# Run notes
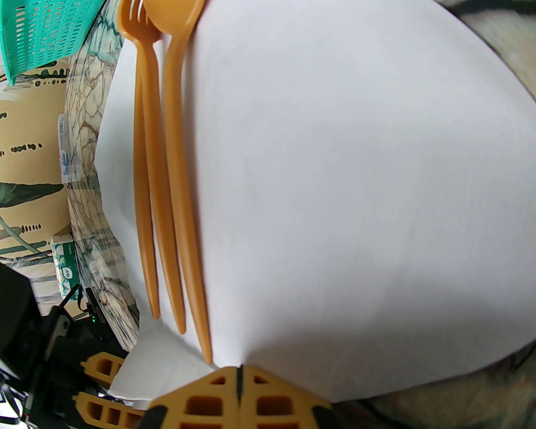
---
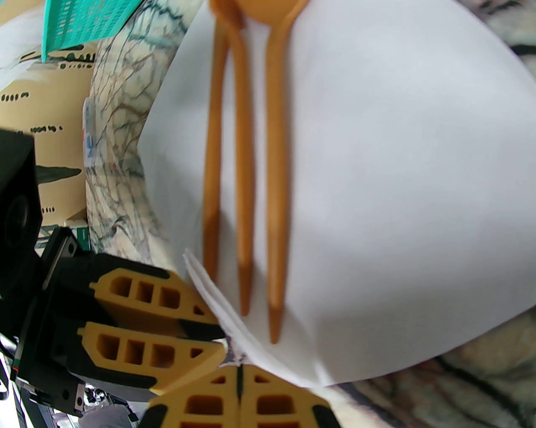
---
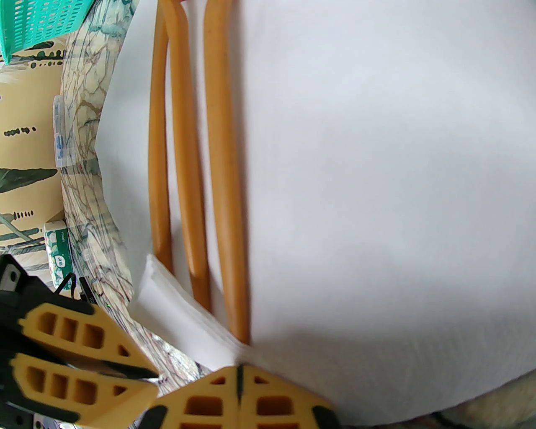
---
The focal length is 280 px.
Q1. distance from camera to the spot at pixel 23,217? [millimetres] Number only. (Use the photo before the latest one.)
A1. 75

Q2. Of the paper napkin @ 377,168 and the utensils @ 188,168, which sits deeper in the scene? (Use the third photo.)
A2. utensils

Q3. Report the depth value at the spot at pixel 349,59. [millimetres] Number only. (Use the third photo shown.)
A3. 46

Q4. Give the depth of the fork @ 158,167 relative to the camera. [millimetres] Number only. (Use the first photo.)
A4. 100

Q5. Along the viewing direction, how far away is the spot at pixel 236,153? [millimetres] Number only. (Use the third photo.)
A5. 73

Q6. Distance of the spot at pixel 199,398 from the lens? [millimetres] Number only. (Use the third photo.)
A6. 65

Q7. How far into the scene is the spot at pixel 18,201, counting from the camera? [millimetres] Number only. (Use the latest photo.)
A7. 469

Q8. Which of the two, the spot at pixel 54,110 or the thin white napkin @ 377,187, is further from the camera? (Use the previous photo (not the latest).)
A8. spot at pixel 54,110

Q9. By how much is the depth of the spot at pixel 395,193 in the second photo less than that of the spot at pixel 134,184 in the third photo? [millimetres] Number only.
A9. 67

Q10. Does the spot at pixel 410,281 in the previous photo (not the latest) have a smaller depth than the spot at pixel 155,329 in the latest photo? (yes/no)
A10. yes

